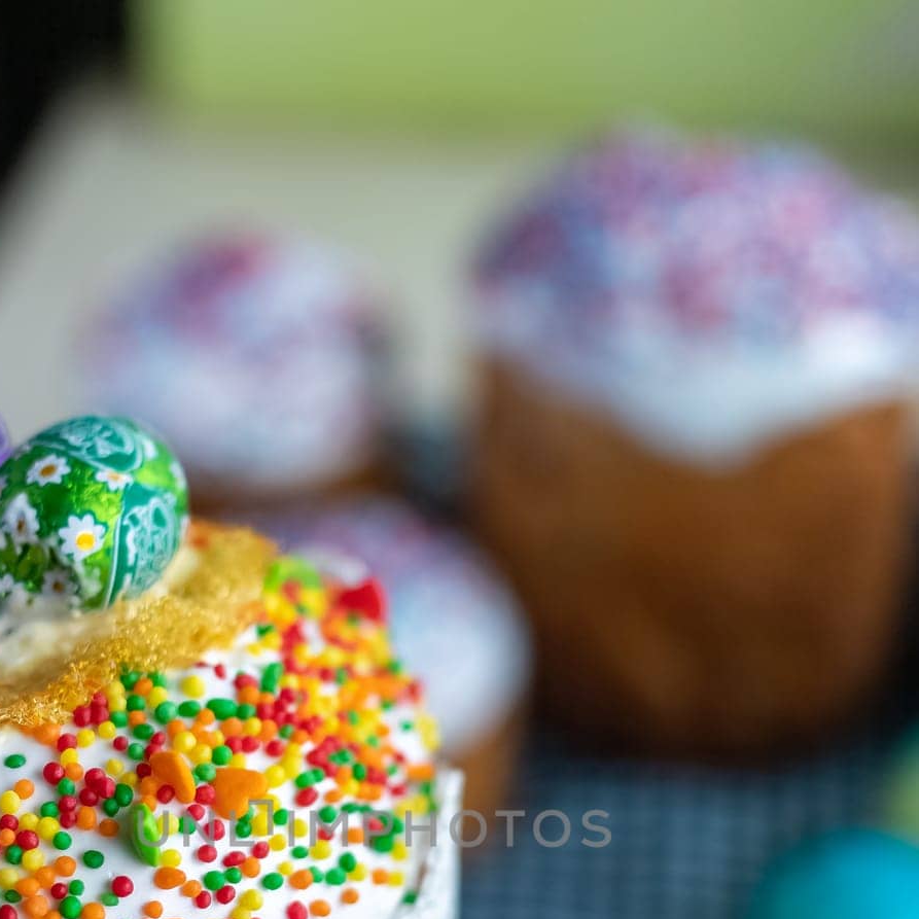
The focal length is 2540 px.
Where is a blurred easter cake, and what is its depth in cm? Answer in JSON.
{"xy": [249, 366], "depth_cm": 63.5}
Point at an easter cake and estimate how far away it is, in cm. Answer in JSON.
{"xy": [432, 623], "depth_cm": 59.4}
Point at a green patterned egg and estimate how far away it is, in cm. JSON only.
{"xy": [81, 513], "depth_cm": 38.5}
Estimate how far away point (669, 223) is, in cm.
58.9
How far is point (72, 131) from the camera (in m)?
0.89
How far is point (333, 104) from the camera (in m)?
0.90
